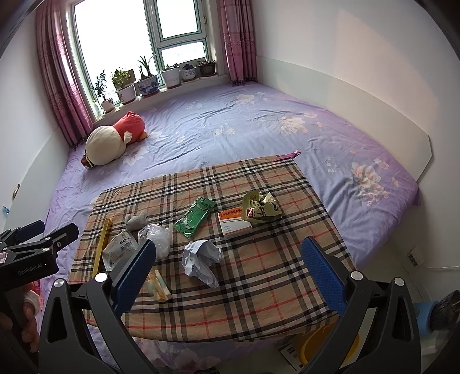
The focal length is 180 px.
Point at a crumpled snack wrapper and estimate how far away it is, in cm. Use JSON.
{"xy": [260, 210], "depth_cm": 28.0}
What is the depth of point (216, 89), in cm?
161.8
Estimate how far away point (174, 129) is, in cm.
117.5
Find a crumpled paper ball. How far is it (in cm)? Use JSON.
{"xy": [201, 260], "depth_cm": 23.5}
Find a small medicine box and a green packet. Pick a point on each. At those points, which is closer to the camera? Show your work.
Small medicine box: at (234, 224), depth ≈ 29.6 cm
Green packet: at (195, 217), depth ≈ 32.6 cm
Compare the depths: 29.6 < 32.6
Closer: small medicine box
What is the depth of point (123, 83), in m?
1.278
